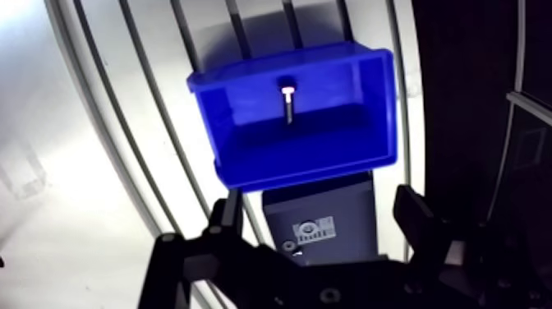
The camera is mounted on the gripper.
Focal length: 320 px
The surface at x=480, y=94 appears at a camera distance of 129 cm.
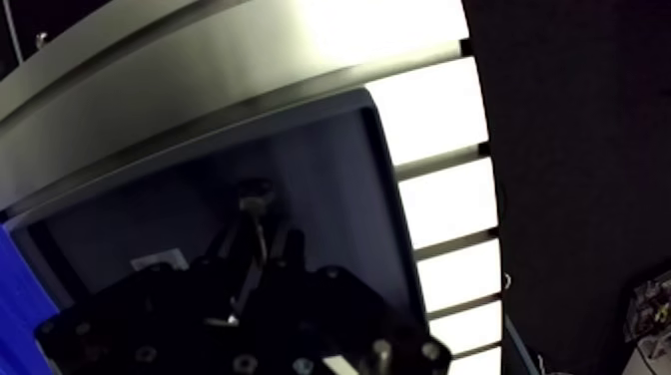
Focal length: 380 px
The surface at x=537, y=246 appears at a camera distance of 137 cm.
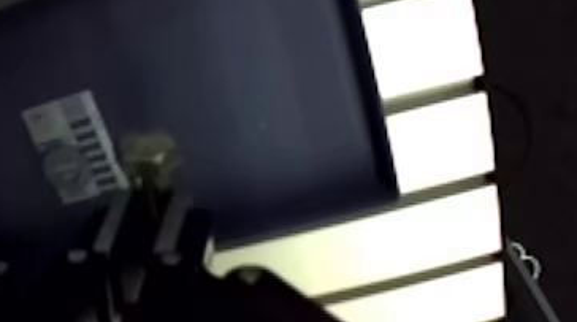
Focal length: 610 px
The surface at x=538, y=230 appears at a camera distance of 148 cm.
